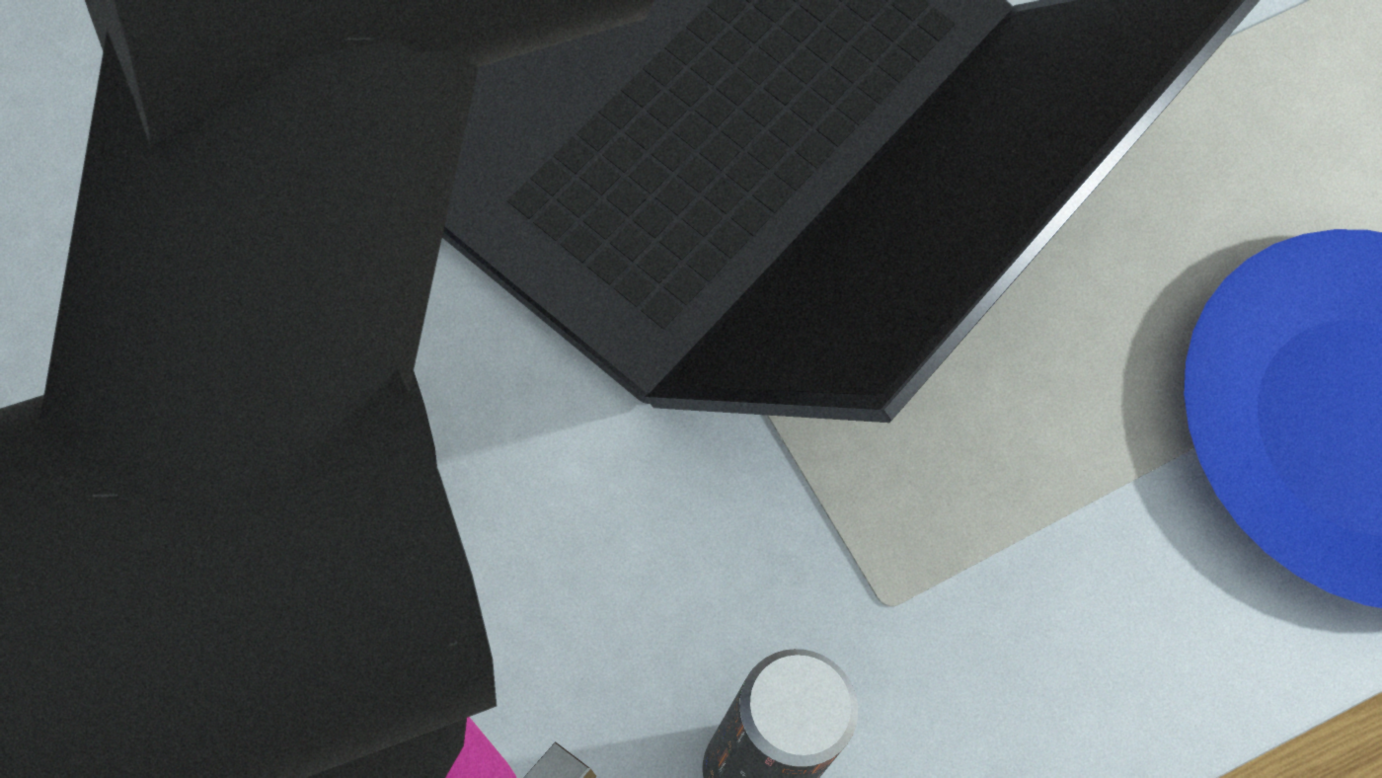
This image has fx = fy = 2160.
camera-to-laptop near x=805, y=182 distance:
119.3 centimeters.
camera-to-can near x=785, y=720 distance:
94.8 centimeters.
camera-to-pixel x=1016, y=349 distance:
118.1 centimeters.
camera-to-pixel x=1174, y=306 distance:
120.4 centimeters.
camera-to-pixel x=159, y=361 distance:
42.4 centimeters.
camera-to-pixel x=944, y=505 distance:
114.0 centimeters.
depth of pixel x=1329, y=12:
129.5 centimeters.
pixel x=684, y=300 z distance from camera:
115.5 centimeters.
